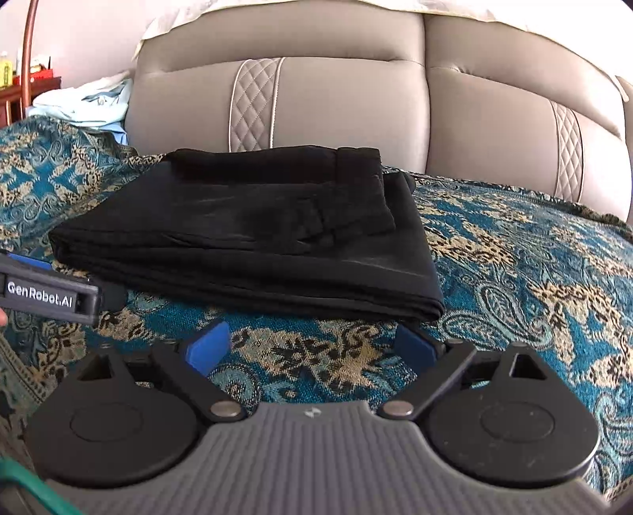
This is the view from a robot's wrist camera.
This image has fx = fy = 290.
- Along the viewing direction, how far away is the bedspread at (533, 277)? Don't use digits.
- twenty centimetres
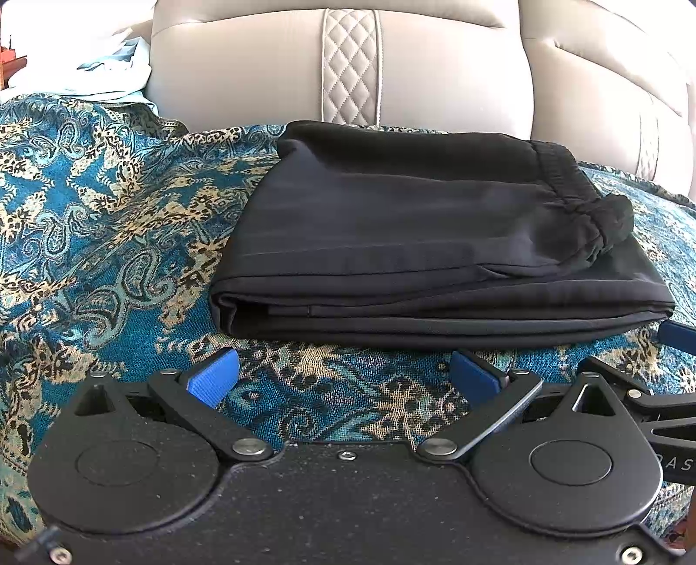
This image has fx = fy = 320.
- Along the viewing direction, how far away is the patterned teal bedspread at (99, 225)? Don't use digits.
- twenty-seven centimetres
